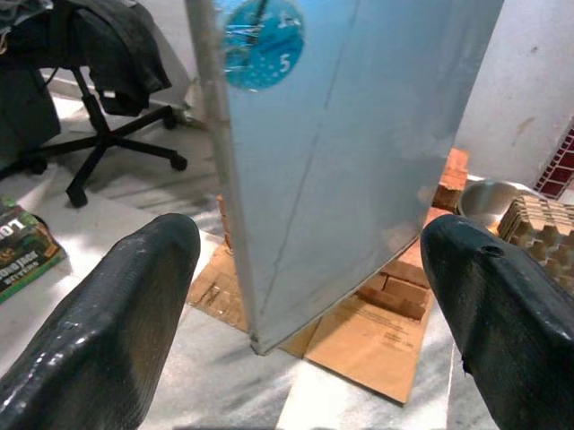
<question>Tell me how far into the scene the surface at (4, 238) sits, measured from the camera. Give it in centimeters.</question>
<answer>~92.3 cm</answer>
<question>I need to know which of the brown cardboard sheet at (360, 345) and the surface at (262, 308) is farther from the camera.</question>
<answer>the brown cardboard sheet at (360, 345)</answer>
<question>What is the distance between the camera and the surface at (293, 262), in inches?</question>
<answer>~20.7 in</answer>
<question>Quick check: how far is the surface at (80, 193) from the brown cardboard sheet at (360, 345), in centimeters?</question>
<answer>~101.9 cm</answer>
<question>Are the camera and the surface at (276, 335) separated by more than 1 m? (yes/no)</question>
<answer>no</answer>
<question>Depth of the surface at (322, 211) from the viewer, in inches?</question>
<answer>~19.7 in</answer>
